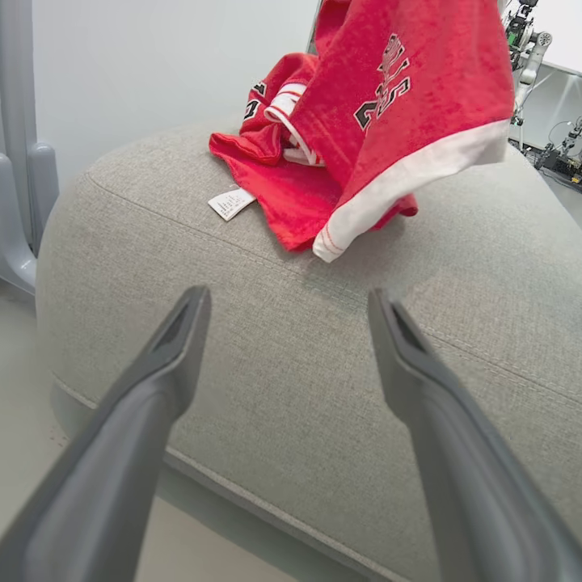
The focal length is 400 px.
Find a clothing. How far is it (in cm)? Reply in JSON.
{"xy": [390, 111], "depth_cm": 22.4}
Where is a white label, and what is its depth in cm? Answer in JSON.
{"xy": [232, 200], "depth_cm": 30.0}
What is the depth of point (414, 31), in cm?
22.5
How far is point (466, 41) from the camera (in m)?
0.206
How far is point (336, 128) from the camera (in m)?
0.304
